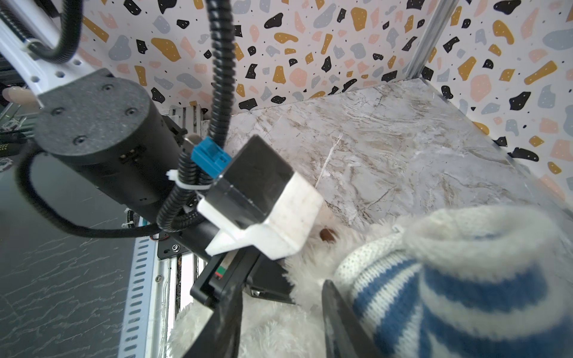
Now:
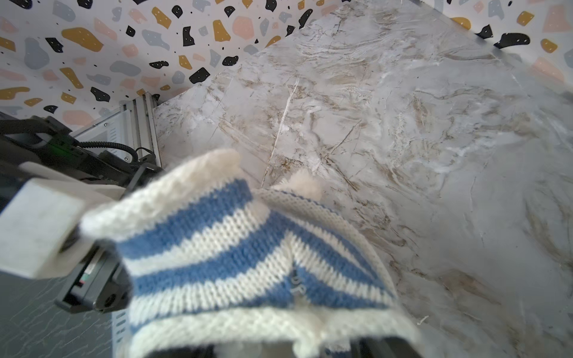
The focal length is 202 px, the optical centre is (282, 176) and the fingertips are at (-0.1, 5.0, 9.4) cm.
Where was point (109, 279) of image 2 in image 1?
[245, 279]
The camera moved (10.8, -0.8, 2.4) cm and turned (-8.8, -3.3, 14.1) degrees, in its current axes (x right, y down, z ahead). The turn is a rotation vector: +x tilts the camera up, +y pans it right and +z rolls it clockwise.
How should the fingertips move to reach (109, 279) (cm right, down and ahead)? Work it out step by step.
Match in image 1: (245, 279)
Lens distortion: small
Without the rotation = (245, 279) rotated by (8.8, 3.3, -14.1) degrees = (279, 246)
Disparity in x = 279 - 109 = 170 px
Pixels from centre = 279 - 282 = -3 px
Depth = (focal length * move right - pixels from centre * move ahead) / disparity = (202 * 10.8 - (-3) * 2.4) / 170 = (2181.6 - (-7.2)) / 170 = 2188.8 / 170 = 12.9 cm
Right of the camera: about -11.0 cm
Down from the camera: about 6.2 cm
From the fingertips = (right, down, depth) - fingertips = (-11.0, 6.2, 12.9) - (-0.1, 5.0, 9.4) = (-10.9, 1.2, 3.5) cm
Would closing now pinch that exact spot? no
